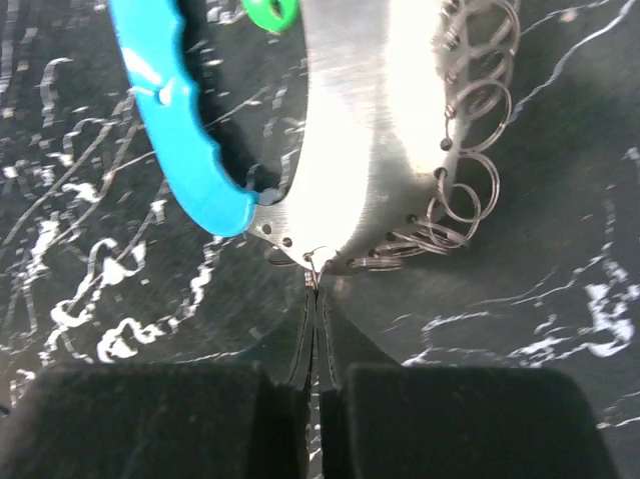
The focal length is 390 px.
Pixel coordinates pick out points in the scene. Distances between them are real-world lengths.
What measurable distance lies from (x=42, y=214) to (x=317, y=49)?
0.641 feet

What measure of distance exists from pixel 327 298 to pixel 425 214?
45 mm

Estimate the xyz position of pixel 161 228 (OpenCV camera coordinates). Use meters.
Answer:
(-0.080, -0.006, 0.198)

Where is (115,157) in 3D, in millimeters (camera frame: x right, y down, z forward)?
(-99, -40, 189)

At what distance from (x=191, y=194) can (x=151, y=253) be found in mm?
66

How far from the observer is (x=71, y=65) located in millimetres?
176

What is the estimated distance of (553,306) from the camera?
5.70 inches

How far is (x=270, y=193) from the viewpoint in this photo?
0.511 ft

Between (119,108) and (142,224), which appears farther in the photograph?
(142,224)

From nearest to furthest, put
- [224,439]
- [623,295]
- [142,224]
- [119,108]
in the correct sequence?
[224,439] < [623,295] < [119,108] < [142,224]

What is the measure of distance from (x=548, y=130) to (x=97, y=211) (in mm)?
211

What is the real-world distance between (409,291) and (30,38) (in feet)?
0.667

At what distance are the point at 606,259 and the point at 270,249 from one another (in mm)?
129

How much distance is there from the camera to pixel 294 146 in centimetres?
15.4

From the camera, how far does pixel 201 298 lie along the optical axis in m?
0.209

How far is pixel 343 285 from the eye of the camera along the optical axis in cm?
17.4

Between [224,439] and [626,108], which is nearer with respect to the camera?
[224,439]

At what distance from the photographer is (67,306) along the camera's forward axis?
25.7 centimetres

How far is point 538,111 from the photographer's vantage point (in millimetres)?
121

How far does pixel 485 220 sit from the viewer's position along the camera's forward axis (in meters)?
0.140

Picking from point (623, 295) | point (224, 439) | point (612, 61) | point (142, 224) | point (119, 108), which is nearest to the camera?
point (224, 439)

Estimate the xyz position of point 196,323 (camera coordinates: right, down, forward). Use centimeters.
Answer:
(-6.9, 4.7, 21.9)

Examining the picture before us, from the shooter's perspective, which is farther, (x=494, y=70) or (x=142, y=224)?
(x=142, y=224)
